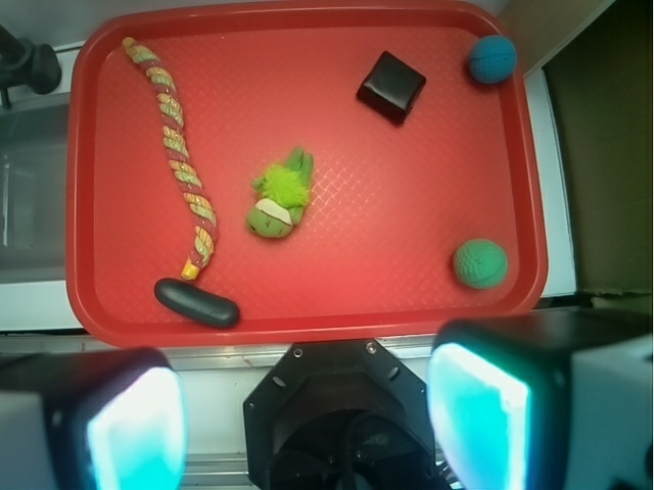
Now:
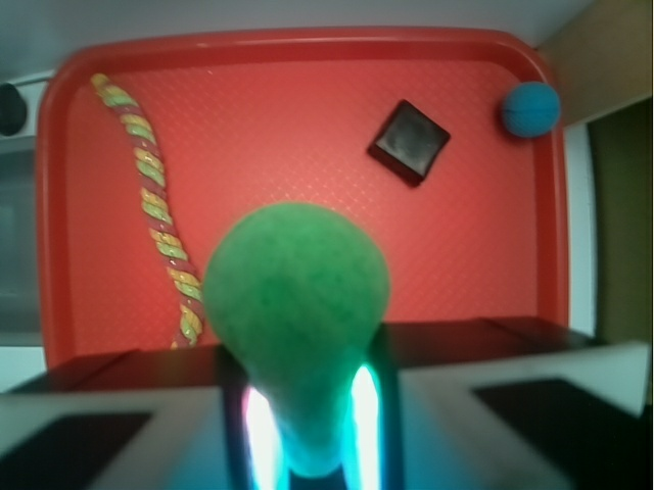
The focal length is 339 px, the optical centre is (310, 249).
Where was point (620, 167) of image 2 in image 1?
[576, 105]
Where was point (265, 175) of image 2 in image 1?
[269, 117]
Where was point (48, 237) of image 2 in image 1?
[76, 170]
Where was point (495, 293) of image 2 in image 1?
[475, 216]
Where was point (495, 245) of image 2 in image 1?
[472, 175]
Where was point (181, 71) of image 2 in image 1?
[198, 37]
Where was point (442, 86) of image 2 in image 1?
[419, 46]
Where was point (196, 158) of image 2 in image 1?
[210, 104]
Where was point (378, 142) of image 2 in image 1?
[365, 83]
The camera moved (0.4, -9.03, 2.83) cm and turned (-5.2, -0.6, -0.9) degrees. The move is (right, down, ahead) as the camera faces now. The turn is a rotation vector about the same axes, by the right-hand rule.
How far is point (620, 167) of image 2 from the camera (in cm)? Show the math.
Match in image 1: (576, 105)
Lens distortion: too large to triangulate
Depth by eye ≈ 24.6 cm
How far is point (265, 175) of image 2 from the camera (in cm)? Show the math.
Match in image 1: (269, 117)
Lens distortion: small
Without the rotation = (269, 117) rotated by (5.2, 0.6, 0.9) degrees = (273, 80)
Parallax in y = 80 − 175 = -95 px
Pixels from centre = 80 − 249 = -169 px
Depth = (focal length × move down − pixels from centre × move ahead) ÷ parallax = (339 × (-9.03) − (-169) × 2.83) ÷ (-95) = (-3061.17 − (-478.27)) ÷ (-95) = -2582.9 ÷ (-95) = 27.2 cm
